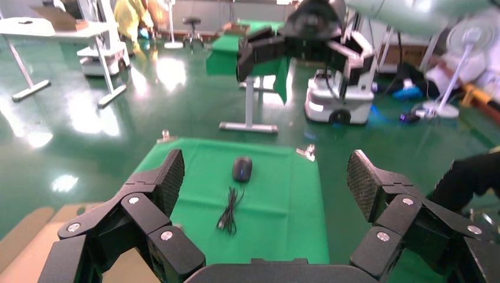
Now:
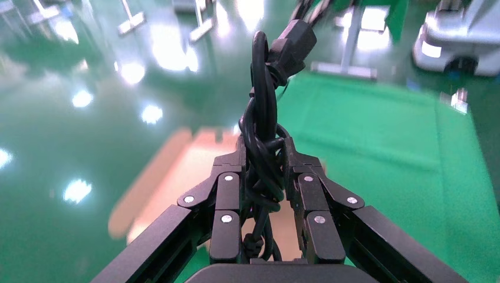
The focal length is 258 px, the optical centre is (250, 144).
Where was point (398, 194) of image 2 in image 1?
[251, 243]
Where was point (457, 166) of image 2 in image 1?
[302, 209]
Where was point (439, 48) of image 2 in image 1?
[321, 105]
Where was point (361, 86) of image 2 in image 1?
[234, 146]
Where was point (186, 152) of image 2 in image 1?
[42, 234]
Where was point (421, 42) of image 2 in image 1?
[308, 100]
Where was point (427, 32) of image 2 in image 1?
[311, 92]
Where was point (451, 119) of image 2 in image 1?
[302, 168]
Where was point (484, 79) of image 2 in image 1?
[358, 126]
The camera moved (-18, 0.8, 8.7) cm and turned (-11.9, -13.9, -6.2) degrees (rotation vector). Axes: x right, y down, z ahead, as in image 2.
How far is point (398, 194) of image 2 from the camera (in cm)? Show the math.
Match in image 1: (251, 243)
Lens distortion: small
Corrected for the turn = (251, 243) rotated by (11.9, 13.9, 6.2) degrees = (305, 190)
Parallax in x = 305 − 398 = -93 px
Pixels from centre = 305 − 250 = 55 px
Depth = (focal length × move right − pixels from centre × move ahead) / parallax = (258 × (-18) − 55 × 8.7) / (-93) = (-4644 − 478.5) / (-93) = -5122.5 / (-93) = 55.1 cm
